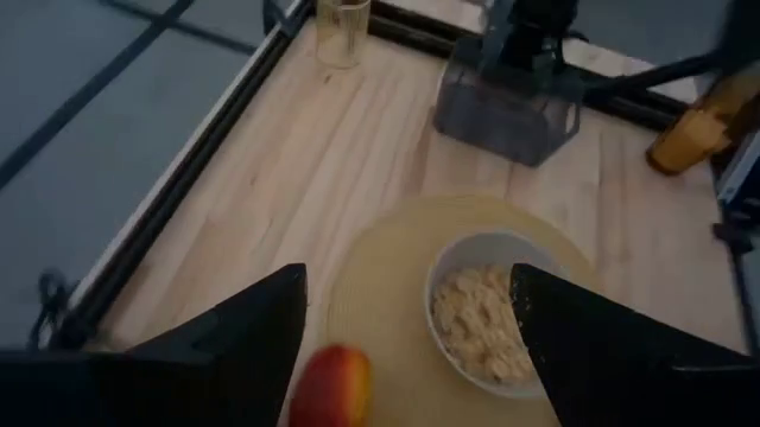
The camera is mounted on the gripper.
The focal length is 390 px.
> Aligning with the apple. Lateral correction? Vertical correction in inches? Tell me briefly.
2.1 in left and 7.4 in down to line up with the apple.
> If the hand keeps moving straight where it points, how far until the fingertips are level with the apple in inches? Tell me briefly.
Around 6.2 in to go.
